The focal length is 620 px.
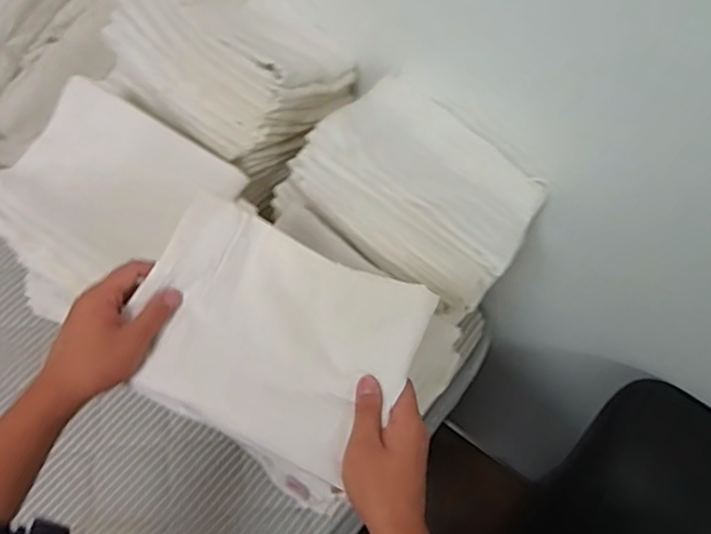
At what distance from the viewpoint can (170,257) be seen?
57.2 centimetres

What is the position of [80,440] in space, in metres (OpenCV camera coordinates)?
(-0.392, 0.247, 0.882)

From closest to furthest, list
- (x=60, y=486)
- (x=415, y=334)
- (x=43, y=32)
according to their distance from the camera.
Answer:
1. (x=415, y=334)
2. (x=60, y=486)
3. (x=43, y=32)

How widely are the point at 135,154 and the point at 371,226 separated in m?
0.31

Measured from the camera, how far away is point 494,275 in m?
0.70

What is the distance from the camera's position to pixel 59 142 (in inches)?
30.33

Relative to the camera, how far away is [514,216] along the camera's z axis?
0.77 meters

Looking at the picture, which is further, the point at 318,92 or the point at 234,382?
the point at 318,92

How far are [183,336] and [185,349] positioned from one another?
0.041ft

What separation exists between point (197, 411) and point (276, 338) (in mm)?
97

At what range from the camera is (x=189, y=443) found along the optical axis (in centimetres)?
89.6

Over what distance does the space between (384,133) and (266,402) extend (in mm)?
369

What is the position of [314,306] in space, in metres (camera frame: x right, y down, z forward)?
(-0.040, 0.038, 0.597)

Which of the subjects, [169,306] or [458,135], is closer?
[169,306]

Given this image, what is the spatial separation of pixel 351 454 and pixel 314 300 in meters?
0.15

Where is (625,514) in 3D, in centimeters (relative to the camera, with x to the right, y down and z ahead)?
(50.3, 46.2, 115.5)

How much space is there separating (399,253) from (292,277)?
21.5cm

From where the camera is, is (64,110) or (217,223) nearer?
(217,223)

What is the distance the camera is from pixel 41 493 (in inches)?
33.07

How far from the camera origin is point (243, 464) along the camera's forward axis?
885 millimetres

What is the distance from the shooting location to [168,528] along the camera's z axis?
0.84 meters

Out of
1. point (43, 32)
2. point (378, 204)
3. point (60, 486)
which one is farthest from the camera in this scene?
point (43, 32)

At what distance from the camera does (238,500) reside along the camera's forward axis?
0.86 metres
